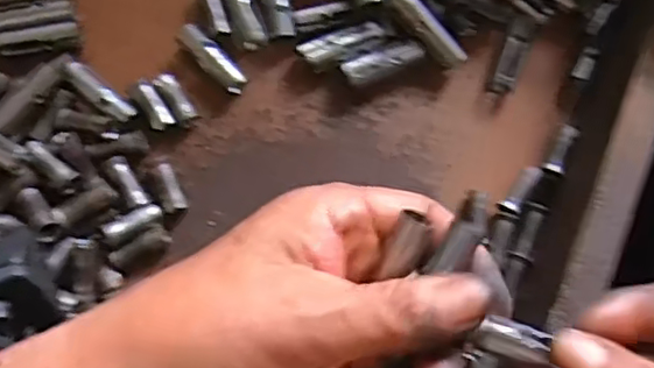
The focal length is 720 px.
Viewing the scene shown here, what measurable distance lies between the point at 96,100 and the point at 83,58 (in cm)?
2.8

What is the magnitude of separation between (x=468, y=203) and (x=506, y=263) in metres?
0.032

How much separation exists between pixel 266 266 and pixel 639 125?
0.546 ft

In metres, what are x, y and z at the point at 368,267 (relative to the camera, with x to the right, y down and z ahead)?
(0.014, 0.027, 0.232)

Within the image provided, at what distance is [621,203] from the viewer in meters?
0.277

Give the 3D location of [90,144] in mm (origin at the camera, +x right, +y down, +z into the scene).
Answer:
(-104, -17, 324)

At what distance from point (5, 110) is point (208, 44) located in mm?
90

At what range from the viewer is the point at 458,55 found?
0.332 m

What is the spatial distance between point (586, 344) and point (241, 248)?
10.9 cm

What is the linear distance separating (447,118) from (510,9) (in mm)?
59

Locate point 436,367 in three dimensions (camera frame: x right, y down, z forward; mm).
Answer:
(33, 54, 214)

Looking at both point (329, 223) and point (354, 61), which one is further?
point (354, 61)

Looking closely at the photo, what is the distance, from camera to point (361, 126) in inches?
13.20

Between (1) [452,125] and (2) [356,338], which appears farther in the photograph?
(1) [452,125]

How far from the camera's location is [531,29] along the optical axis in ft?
1.105

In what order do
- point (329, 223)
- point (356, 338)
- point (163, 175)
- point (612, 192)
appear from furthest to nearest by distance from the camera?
point (163, 175) > point (612, 192) > point (329, 223) > point (356, 338)

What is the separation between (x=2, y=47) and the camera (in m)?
0.326

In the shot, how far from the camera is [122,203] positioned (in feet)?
1.044

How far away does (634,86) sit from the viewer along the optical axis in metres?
0.285

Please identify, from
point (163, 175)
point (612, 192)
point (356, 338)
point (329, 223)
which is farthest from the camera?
point (163, 175)

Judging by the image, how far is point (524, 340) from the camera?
221 millimetres

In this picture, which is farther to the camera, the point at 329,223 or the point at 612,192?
the point at 612,192

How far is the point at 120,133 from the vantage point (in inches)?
12.74
